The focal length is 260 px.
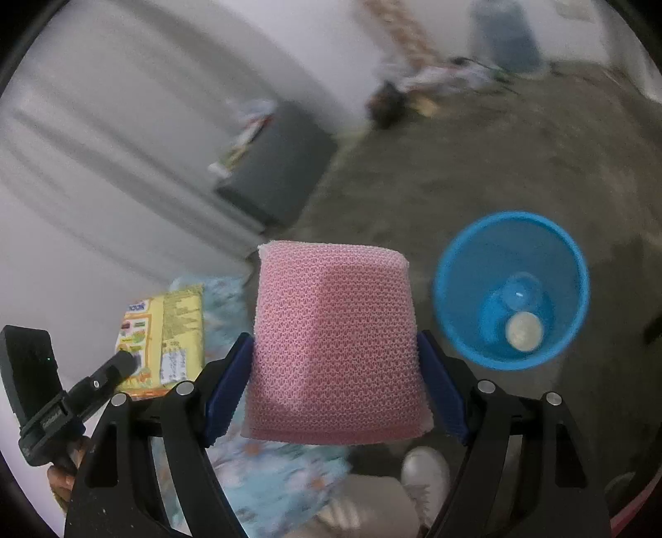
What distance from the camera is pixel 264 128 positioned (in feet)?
3.240

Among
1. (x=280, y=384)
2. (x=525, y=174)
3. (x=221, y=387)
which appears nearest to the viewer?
(x=221, y=387)

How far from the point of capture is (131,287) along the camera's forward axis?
94.9 centimetres

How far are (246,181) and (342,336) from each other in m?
1.038

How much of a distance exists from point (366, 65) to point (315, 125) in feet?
1.684

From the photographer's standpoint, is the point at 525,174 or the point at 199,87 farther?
the point at 199,87

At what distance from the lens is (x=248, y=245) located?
129.3 cm

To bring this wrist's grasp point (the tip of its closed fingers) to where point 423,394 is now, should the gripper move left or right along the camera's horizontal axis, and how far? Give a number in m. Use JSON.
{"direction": "right", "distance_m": 0.038}

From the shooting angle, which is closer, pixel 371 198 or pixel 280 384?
pixel 280 384

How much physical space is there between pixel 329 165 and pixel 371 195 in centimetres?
43.1

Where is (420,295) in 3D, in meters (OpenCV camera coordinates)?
(0.222, 0.060, 0.643)

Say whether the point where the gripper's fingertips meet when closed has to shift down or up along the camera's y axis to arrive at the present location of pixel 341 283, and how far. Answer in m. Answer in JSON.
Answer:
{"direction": "up", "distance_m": 0.031}

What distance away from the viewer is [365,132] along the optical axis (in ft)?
3.791

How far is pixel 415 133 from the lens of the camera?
909 millimetres

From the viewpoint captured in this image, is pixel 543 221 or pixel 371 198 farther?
pixel 371 198

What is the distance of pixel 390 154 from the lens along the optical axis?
37.51 inches

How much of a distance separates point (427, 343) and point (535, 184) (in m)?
0.712

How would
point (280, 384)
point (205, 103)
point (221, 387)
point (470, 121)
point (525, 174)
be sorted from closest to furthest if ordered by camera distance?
point (221, 387) < point (280, 384) < point (525, 174) < point (470, 121) < point (205, 103)

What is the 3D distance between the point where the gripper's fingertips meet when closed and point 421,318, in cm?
53.9

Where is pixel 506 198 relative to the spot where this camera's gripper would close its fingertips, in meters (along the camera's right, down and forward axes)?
(0.470, -0.242, 0.434)

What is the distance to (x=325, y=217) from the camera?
41.34 inches

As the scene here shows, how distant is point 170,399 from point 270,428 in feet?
0.155

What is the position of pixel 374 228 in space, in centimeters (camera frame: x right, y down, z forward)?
(13.0, -15.2, 84.8)

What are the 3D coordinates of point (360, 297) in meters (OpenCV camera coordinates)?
(0.012, 0.012, 0.118)

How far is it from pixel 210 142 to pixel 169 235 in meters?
0.537

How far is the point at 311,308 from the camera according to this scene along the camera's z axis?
11.4cm

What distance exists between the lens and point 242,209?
1.203 metres
